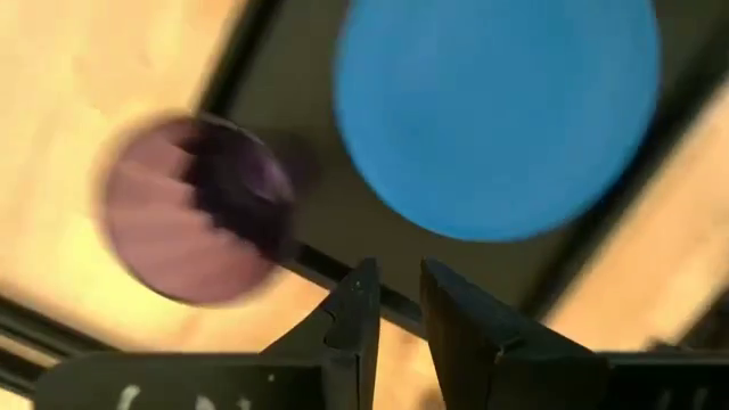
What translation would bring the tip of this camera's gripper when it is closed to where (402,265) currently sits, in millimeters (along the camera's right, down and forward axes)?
(23, 35, 240)

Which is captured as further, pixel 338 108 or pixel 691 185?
pixel 691 185

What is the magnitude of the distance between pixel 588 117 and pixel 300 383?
0.348 meters

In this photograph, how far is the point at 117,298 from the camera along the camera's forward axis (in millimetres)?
353

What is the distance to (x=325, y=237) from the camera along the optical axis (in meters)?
0.341

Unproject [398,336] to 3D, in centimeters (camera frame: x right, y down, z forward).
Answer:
(3.1, 12.8, 36.9)

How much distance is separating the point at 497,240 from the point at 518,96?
0.429 ft

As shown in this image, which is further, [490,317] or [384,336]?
[384,336]

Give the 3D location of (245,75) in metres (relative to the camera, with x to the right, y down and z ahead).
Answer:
(-0.102, -0.111, 0.308)

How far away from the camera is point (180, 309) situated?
0.357 m

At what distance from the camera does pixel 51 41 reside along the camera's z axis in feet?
0.985

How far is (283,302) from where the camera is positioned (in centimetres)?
35.8

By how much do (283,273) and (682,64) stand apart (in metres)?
0.397

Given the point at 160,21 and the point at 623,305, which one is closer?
the point at 160,21

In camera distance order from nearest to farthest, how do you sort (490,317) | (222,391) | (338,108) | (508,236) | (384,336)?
(222,391)
(490,317)
(338,108)
(508,236)
(384,336)

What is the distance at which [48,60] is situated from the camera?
303mm

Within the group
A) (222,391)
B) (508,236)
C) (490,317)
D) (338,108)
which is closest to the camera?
(222,391)

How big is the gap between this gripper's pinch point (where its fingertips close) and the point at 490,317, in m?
0.045

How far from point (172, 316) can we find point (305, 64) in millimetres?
270

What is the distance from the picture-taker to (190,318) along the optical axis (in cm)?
35.9

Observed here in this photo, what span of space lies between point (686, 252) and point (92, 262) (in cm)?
56.9

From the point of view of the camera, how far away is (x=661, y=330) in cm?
37.3

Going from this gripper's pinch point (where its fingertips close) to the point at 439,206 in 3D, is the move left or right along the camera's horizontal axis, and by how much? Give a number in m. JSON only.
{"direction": "right", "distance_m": 0.052}

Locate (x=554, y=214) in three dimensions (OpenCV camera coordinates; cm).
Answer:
(16.5, 0.5, 32.3)

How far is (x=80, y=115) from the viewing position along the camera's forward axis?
31.4 centimetres

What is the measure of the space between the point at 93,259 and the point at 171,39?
215 millimetres

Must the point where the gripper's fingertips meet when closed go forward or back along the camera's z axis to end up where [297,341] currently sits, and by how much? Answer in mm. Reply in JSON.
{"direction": "back", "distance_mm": 49}
